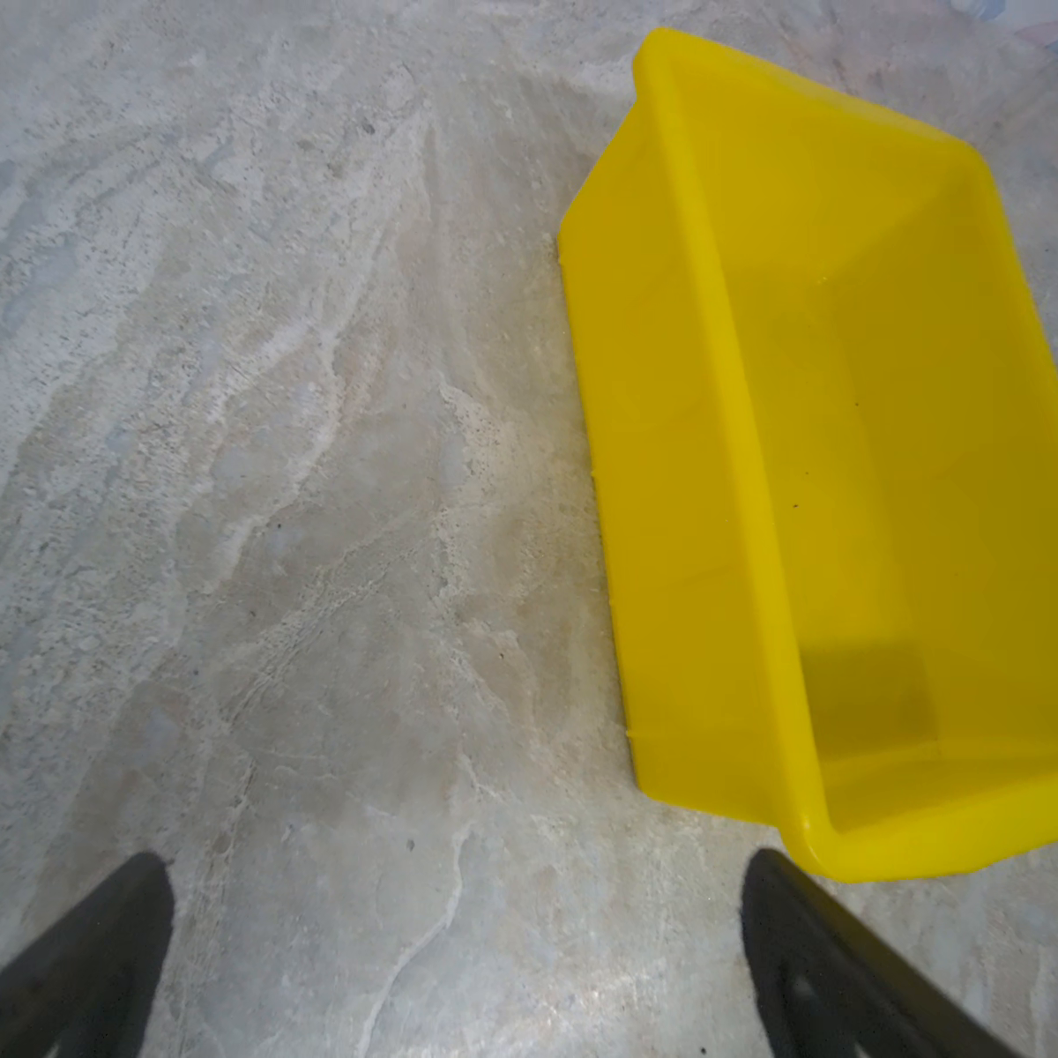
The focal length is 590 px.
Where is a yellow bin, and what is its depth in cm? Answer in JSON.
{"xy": [890, 670], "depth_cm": 25.3}
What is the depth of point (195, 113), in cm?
20.6
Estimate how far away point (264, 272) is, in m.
0.201
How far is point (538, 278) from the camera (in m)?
0.242
